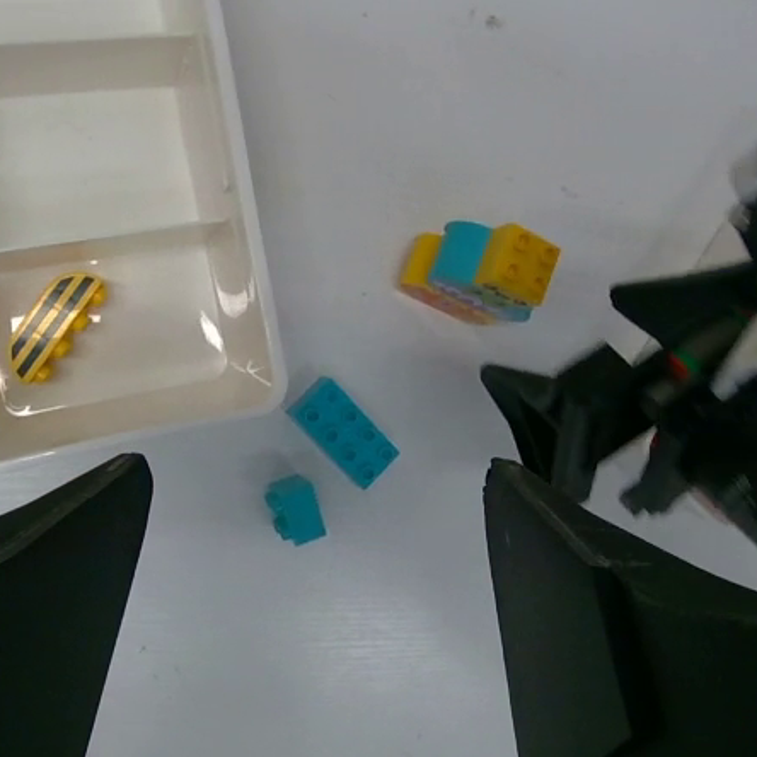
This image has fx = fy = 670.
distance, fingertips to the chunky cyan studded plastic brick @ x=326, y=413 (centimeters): 23
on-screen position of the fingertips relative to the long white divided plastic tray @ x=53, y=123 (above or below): below
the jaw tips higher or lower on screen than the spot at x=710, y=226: lower
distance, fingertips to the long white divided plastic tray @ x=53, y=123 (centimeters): 29
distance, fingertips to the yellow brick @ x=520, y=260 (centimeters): 22
